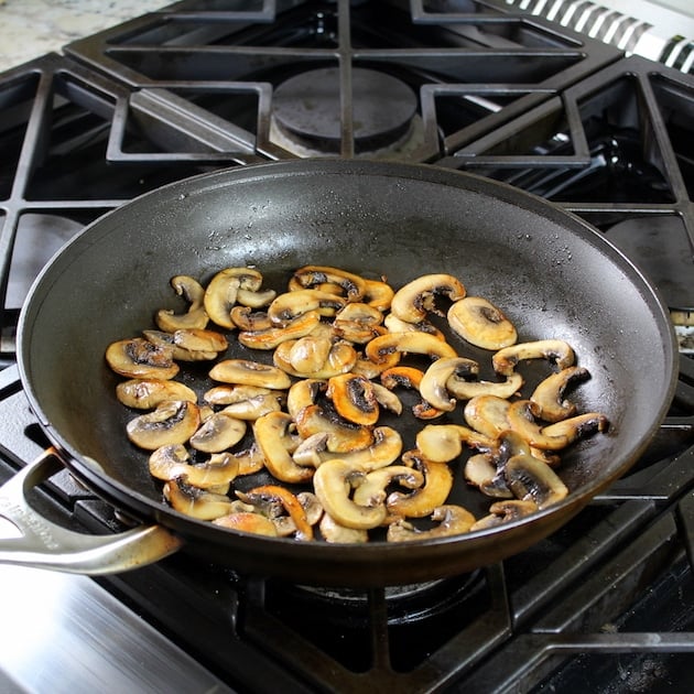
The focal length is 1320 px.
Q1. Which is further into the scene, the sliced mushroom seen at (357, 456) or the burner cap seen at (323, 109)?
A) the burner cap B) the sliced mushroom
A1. A

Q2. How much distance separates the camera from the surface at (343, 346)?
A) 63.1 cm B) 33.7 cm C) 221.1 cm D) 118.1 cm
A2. A

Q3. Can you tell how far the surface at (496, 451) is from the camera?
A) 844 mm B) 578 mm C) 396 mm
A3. B

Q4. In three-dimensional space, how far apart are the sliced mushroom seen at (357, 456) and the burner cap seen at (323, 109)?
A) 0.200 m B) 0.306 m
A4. B

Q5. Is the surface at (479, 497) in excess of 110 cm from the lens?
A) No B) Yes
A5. A

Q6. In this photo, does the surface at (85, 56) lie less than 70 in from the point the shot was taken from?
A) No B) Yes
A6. B

